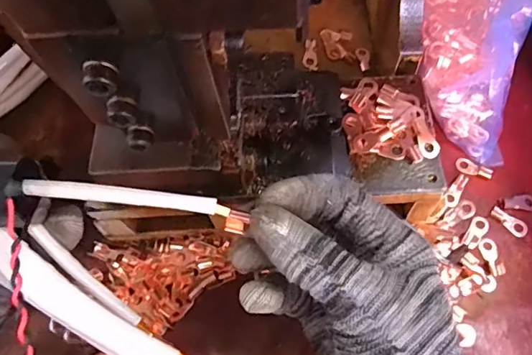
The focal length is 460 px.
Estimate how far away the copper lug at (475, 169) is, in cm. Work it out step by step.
Opposite edges: (455, 162), (492, 176)
Real size: about 2.9 cm
Apparent size = sqrt((492 - 455)^2 + (176 - 162)^2) = 40 px
Distance = focal length * real size / apparent size = 460 * 2.9 / 40 = 33.4 cm
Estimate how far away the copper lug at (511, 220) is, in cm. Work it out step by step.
Opposite edges: (491, 210), (526, 234)
Real size: about 2.9 cm
Apparent size = sqrt((526 - 491)^2 + (234 - 210)^2) = 42 px
Distance = focal length * real size / apparent size = 460 * 2.9 / 42 = 31.8 cm
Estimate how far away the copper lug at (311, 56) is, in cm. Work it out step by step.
Opposite edges: (310, 39), (310, 70)
Real size: about 2.5 cm
Apparent size = 70 - 39 = 31 px
Distance = focal length * real size / apparent size = 460 * 2.5 / 31 = 37.1 cm
